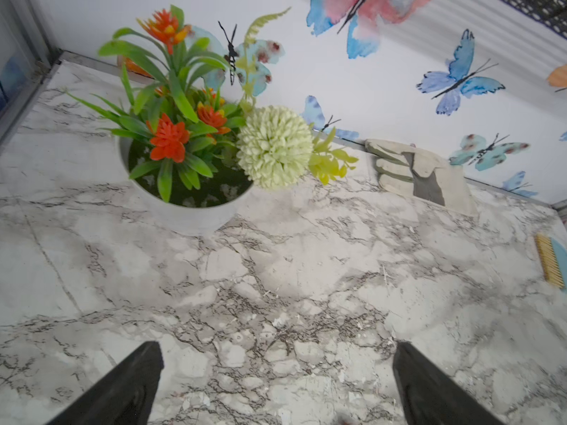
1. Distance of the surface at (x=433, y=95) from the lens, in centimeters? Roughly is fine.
About 42 centimeters
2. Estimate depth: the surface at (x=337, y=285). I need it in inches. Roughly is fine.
About 13 inches
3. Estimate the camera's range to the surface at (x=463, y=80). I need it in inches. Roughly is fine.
About 16 inches
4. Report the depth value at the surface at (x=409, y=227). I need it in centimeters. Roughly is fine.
About 43 centimeters
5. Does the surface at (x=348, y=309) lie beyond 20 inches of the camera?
No
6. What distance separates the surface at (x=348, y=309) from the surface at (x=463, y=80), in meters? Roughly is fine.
About 0.39 meters
